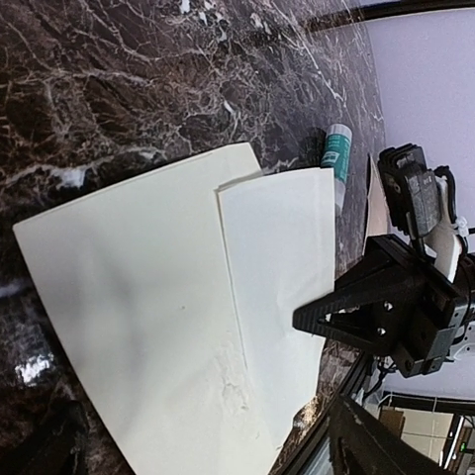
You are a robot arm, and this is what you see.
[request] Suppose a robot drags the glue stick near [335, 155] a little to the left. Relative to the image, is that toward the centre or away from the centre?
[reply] Toward the centre
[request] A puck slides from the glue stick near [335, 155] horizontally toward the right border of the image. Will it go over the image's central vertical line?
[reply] No
